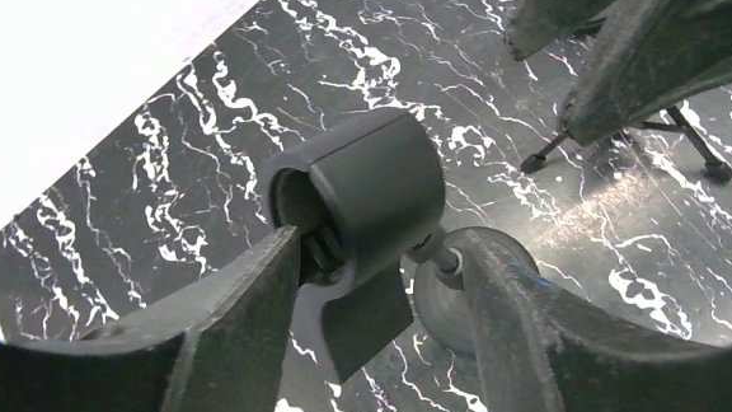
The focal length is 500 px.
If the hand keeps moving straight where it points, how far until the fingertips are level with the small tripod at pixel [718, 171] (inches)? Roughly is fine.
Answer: approx. 7 inches
